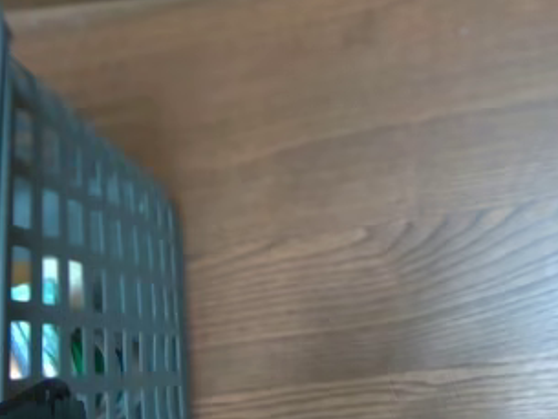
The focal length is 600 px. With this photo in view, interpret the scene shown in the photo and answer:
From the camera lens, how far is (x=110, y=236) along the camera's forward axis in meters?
0.40

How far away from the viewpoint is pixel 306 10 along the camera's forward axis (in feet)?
1.88

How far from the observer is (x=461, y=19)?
1.712 ft

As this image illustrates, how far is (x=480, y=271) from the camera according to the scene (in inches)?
18.33

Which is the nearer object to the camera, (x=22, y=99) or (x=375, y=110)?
(x=22, y=99)

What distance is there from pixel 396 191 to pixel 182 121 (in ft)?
0.71

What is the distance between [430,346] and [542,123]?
0.21 m

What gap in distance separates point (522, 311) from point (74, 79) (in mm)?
483

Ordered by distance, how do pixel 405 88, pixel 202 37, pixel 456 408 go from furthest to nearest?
pixel 202 37 > pixel 405 88 > pixel 456 408

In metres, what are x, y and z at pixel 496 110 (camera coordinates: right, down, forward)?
(0.188, -0.086, 0.492)

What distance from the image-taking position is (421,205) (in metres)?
0.49

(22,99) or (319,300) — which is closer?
(22,99)

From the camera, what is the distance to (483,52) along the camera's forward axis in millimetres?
508

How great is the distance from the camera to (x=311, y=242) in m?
0.52

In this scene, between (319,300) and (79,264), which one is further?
(319,300)

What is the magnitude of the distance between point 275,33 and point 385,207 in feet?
0.67

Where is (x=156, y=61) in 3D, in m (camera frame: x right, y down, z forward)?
(-0.116, -0.145, 0.611)

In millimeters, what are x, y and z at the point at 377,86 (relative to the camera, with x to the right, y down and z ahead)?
(90, -111, 532)

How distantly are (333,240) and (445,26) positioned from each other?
0.22 m

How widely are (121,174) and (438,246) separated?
24.9 centimetres

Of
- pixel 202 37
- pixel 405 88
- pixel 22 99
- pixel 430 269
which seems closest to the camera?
pixel 22 99

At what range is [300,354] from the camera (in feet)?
1.63

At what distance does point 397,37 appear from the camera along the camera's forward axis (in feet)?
1.76
